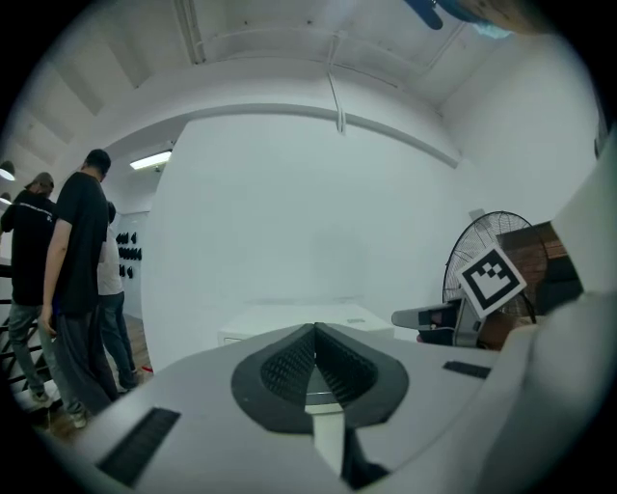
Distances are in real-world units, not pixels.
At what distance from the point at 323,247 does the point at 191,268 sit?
582mm

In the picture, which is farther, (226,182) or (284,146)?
(284,146)

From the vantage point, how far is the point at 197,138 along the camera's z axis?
59.9cm

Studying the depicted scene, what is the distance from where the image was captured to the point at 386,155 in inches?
30.22

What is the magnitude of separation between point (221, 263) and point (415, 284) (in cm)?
95.5

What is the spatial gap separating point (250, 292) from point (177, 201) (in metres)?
0.571

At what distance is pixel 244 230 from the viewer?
57.9 centimetres

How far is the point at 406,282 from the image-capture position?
66.3 centimetres

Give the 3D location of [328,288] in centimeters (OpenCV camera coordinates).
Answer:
(7.7, 17.4, 59.8)

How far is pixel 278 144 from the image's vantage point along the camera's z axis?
2.171 ft

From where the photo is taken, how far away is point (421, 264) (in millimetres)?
694

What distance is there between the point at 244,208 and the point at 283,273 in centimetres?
32.9

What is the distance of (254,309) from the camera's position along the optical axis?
1.575 ft

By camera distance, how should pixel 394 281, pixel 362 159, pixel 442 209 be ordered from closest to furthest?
pixel 394 281 → pixel 362 159 → pixel 442 209

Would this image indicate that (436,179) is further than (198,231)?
Yes

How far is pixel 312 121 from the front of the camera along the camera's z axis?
2.376 ft

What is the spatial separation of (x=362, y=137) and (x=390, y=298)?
0.961 m

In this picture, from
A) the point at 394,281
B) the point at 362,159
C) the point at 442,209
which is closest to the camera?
the point at 394,281

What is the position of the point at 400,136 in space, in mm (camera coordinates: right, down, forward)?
(669, -826, 814)

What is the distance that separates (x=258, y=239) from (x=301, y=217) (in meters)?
0.204

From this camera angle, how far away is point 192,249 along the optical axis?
1.740ft

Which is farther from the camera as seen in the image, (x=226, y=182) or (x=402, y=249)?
(x=402, y=249)

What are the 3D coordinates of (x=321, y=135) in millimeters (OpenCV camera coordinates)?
(66, -648, 713)
